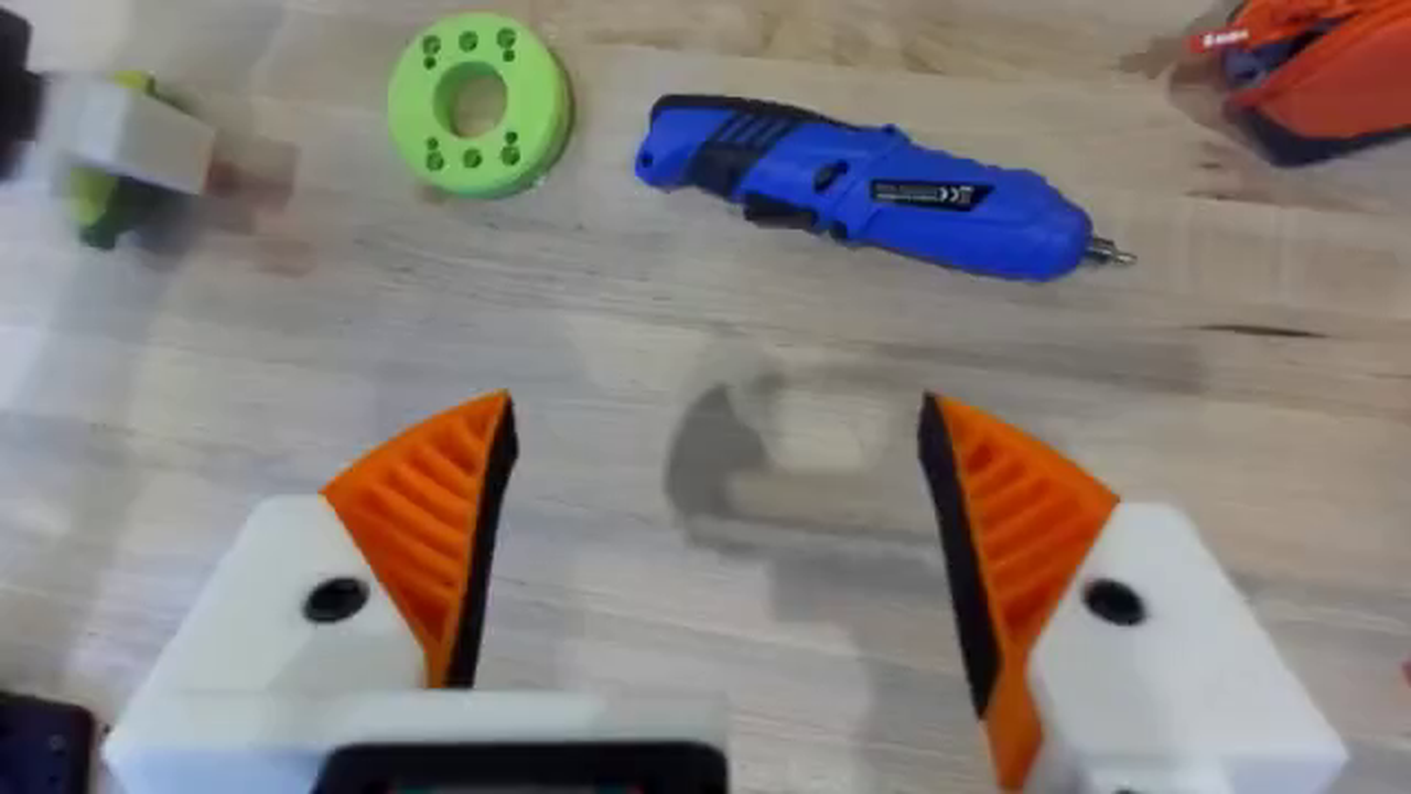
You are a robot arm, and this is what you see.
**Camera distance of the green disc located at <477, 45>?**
Looks like 39.2 cm.

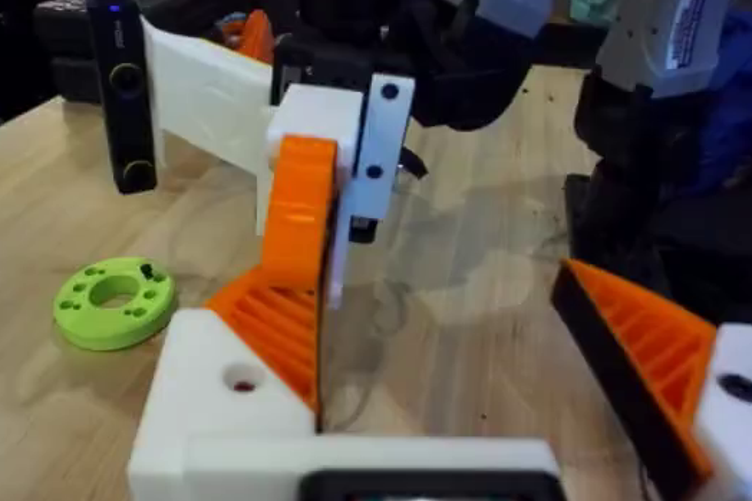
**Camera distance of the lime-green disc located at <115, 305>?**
Looks like 41.3 cm.

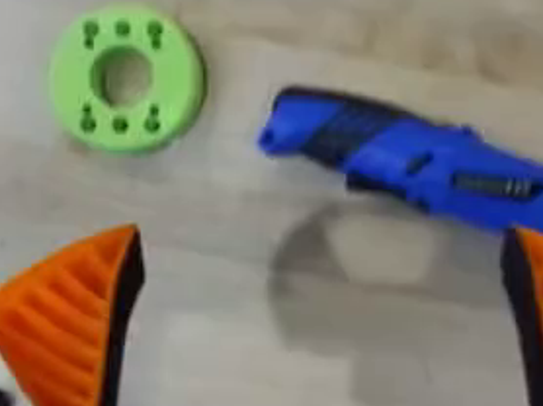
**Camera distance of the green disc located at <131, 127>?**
Looks like 41.4 cm.

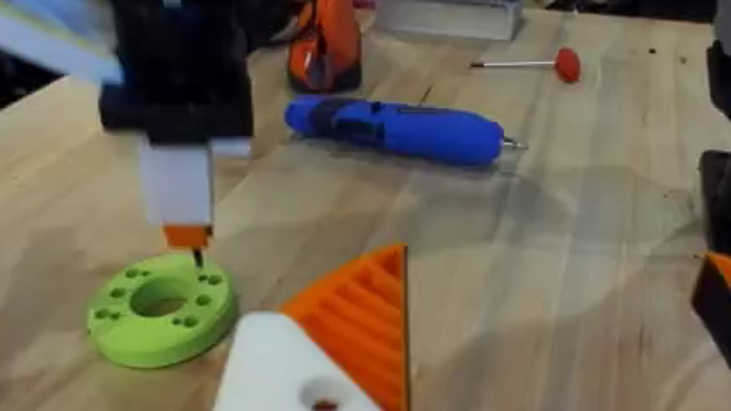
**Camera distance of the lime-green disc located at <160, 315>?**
Looks like 40.9 cm.

